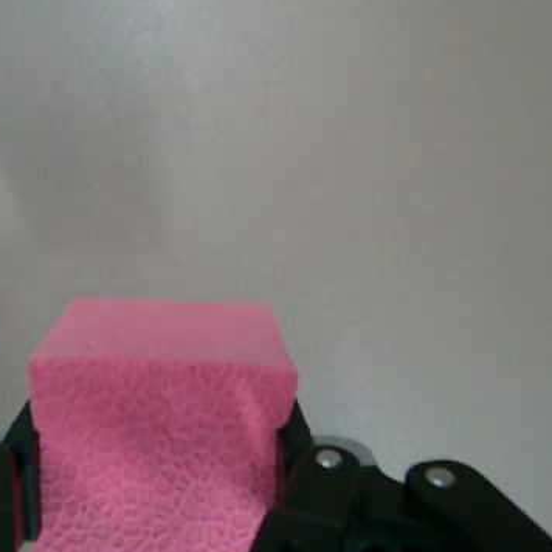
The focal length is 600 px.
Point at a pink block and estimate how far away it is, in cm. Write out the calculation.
Location: (165, 397)
Opposite edges: (39, 431), (275, 431)
Apparent size = 275 − 39 = 236 px
Real size ≈ 5.1 cm
Distance = focal length × real size / apparent size = 600 × 5.1 / 236 = 13.0 cm
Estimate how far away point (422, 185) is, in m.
0.309
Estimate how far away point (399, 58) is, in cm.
30.6
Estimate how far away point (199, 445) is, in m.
0.129
